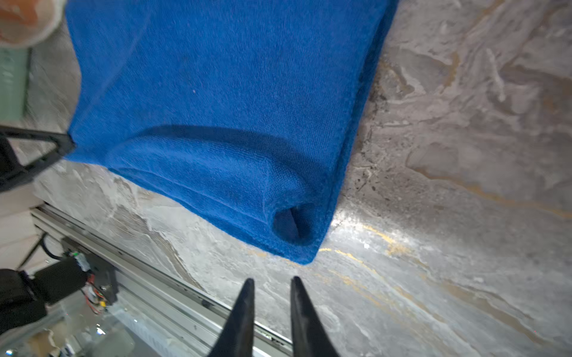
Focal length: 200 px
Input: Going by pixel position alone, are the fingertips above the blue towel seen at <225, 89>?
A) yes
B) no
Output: B
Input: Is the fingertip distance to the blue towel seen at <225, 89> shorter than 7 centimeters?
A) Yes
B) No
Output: B
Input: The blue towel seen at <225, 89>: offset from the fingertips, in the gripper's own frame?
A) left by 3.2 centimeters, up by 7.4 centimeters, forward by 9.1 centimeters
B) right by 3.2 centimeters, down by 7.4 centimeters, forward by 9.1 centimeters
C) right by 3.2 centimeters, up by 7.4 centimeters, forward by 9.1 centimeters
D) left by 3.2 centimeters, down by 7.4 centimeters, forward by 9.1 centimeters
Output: A
